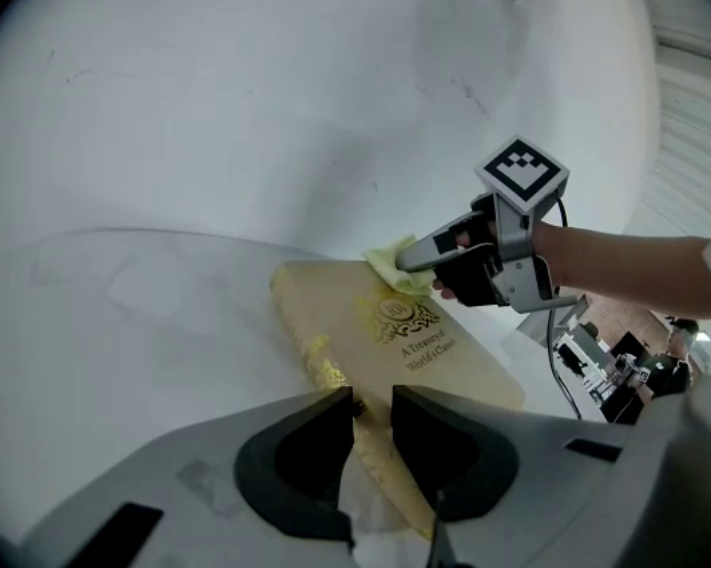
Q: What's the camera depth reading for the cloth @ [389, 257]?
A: About 24 cm
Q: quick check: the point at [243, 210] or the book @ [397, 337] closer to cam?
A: The book @ [397, 337]
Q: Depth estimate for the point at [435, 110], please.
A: About 21 cm
